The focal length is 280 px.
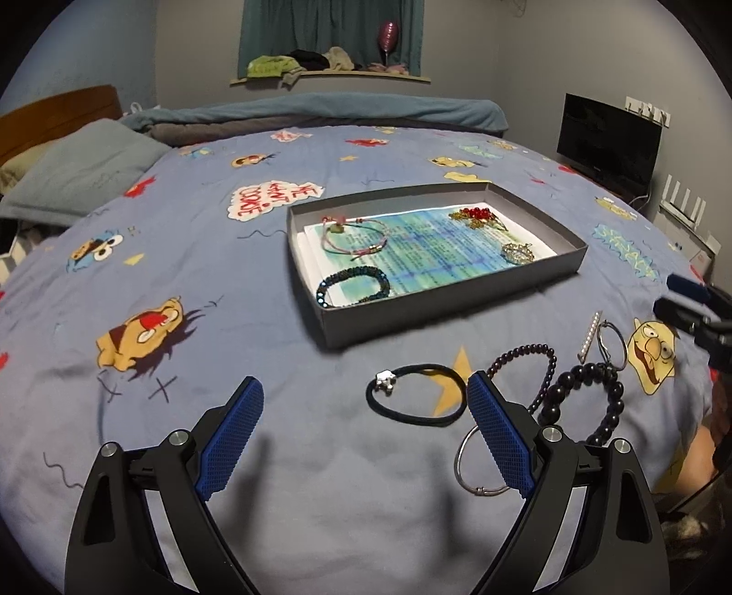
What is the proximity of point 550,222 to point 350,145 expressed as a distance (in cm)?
59.7

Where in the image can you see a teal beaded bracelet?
[352,286]

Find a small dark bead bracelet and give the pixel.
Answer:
(526,366)

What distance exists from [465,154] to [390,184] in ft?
1.29

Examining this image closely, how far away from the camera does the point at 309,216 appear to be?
12.44 inches

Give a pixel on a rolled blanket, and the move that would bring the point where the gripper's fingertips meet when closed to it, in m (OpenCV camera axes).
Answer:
(320,107), offset (-0.187, -0.841, 0.829)

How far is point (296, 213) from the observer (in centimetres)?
30.8

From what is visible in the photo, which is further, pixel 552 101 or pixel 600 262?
pixel 552 101

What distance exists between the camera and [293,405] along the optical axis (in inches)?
6.02

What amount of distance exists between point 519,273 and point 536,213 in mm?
161

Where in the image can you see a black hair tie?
(413,395)

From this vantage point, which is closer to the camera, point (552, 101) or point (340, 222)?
point (340, 222)

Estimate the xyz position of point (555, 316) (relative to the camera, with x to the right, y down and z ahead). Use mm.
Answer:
(167, 13, 208)

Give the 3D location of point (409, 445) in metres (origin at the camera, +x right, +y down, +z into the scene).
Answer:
(0.024, 0.081, 0.143)

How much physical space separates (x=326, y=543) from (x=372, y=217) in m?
0.33

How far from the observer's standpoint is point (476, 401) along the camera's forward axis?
9.9 centimetres

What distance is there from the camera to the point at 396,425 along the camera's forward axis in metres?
0.15

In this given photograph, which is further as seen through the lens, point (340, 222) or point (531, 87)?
point (531, 87)

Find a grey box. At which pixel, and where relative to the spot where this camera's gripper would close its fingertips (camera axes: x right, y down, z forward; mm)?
[458,295], offset (67, -39, 67)

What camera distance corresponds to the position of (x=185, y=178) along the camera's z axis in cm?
50.7

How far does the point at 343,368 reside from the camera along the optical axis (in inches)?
6.94

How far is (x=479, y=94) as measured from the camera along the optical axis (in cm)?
190.2

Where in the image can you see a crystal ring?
[517, 252]
